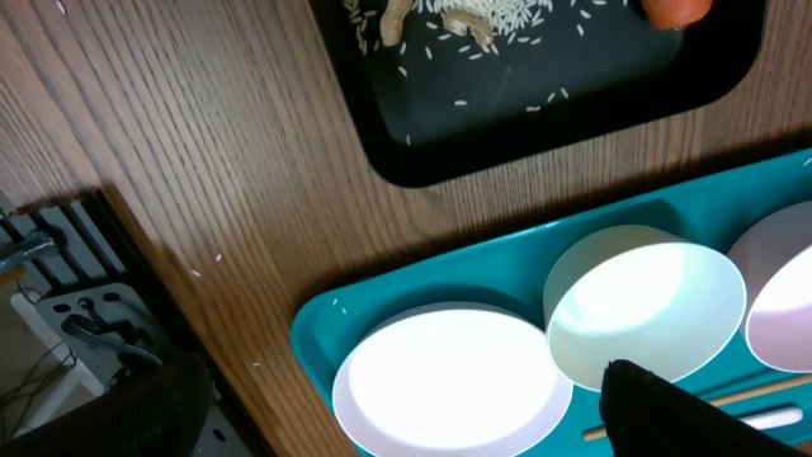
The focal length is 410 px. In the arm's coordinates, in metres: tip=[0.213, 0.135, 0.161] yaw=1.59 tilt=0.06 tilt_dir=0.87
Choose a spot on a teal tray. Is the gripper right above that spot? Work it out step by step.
Teal tray: pixel (706, 208)
Where the gripper would land: (394, 163)
Error right in the picture ~ 0.203 m
Error up in the picture ~ -0.038 m
Picture right, in the arm's axes = (cos(yaw), sin(yaw)) = (cos(1.59), sin(1.59)) = (-0.019, 1.000)
Picture up, in the arm's axes = (-sin(yaw), cos(yaw)) = (-1.000, -0.019)
Move = error right * picture right + error up * picture up = 0.203 * (-0.019, 1.000) + (-0.038) * (-1.000, -0.019) = (0.034, 0.204) m
Target = tip + move = (0.213, 0.135) + (0.034, 0.204) = (0.247, 0.339) m
Distance to move = sqrt(0.034**2 + 0.204**2) = 0.207 m
Lined up (within 0.02 m)? 0.207 >= 0.02, so no
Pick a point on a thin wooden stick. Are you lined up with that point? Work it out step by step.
Thin wooden stick: pixel (593, 433)
Where the gripper would land: (394, 163)
Error right in the picture ~ 0.181 m
Error up in the picture ~ -0.265 m
Picture right, in the arm's axes = (cos(yaw), sin(yaw)) = (cos(1.59), sin(1.59)) = (-0.019, 1.000)
Picture up, in the arm's axes = (-sin(yaw), cos(yaw)) = (-1.000, -0.019)
Move = error right * picture right + error up * picture up = 0.181 * (-0.019, 1.000) + (-0.265) * (-1.000, -0.019) = (0.262, 0.186) m
Target = tip + move = (0.213, 0.135) + (0.262, 0.186) = (0.475, 0.321) m
Distance to move = sqrt(0.262**2 + 0.186**2) = 0.321 m
Lined up (within 0.02 m)? 0.321 >= 0.02, so no
